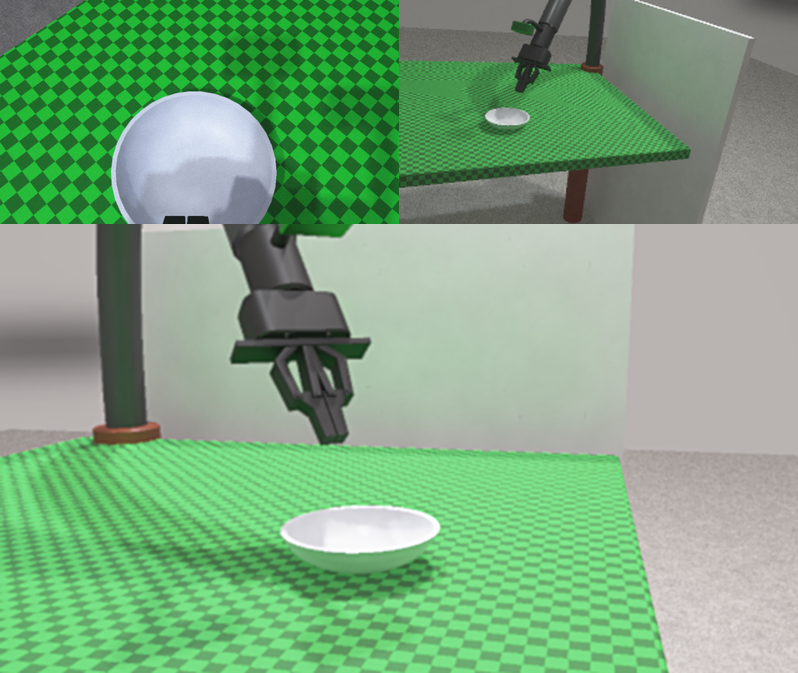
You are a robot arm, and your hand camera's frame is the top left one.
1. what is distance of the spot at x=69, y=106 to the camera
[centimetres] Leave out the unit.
24
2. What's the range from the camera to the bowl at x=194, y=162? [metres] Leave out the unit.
0.22
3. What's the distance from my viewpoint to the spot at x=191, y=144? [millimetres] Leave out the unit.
228
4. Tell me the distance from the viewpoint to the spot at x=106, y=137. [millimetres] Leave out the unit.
234
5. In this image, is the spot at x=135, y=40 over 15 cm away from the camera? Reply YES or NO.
YES
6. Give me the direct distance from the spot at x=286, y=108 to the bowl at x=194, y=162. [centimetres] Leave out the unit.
9
